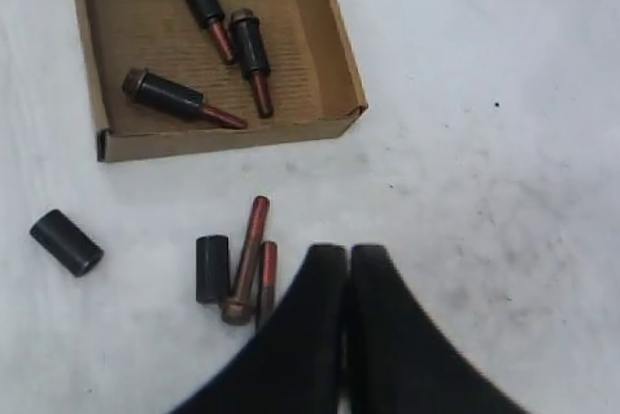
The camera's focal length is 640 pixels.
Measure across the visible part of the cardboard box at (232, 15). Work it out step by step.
Real size ≈ 15.6 cm
Endpoints: (81, 32), (336, 4)
Size in pixels = sqrt((336 - 81)^2 + (32 - 4)^2) = 257 px
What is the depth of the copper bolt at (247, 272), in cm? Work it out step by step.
Real size ≈ 7.3 cm
Endpoints: (233, 323), (268, 200)
Size in pixels = sqrt((268 - 233)^2 + (323 - 200)^2) = 128 px
Distance = focal length * real size / size in pixels = 640 * 7.3 / 128 = 36.5 cm
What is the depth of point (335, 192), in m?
0.402
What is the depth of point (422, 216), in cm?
41.7
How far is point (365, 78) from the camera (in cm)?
45.0
